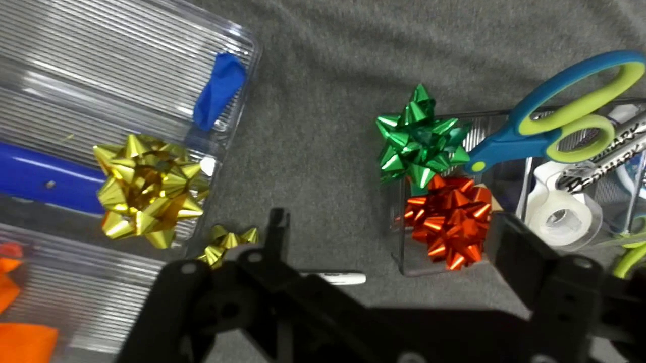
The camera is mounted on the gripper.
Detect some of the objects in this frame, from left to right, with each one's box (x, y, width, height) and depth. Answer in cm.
blue plastic handle: [0, 143, 105, 71]; 22.1 cm
clear plastic tray: [0, 0, 260, 260]; 25.1 cm
clear plastic tray: [0, 224, 163, 139]; 23.0 cm
gold gift bow: [94, 134, 114, 115]; 21.5 cm
gold gift bow: [197, 225, 62, 43]; 29.5 cm
green gift bow: [376, 84, 94, 105]; 23.3 cm
clear plastic tray: [383, 98, 263, 179]; 32.2 cm
red gift bow: [404, 175, 88, 95]; 26.2 cm
blue green scissors: [464, 51, 182, 123]; 27.1 cm
white tape roll: [526, 190, 67, 56]; 31.3 cm

